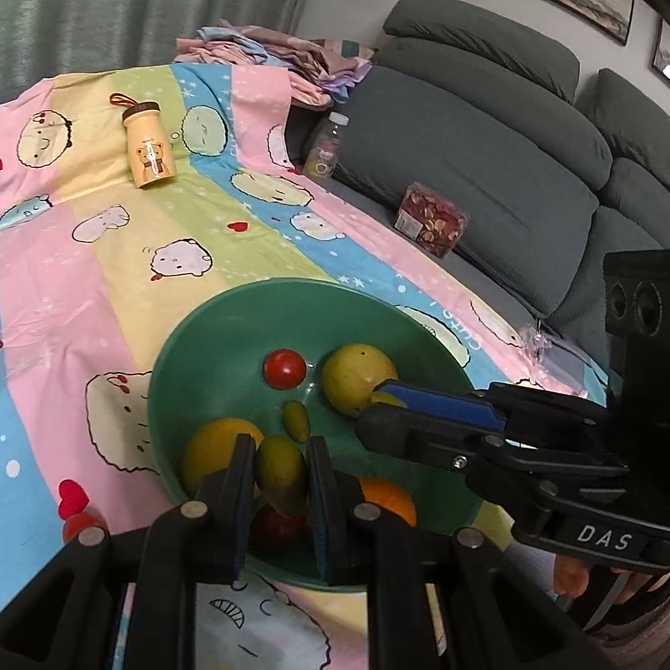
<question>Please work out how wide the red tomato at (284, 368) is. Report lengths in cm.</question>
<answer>3.4 cm</answer>
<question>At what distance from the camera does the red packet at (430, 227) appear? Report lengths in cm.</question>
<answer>53.8 cm</answer>
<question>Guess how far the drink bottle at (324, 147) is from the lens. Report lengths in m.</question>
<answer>0.608 m</answer>
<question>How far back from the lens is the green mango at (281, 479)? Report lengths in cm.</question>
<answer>10.7 cm</answer>
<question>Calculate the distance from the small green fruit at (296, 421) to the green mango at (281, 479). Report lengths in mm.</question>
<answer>132 mm</answer>
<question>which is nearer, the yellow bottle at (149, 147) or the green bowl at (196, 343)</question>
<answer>the green bowl</answer>
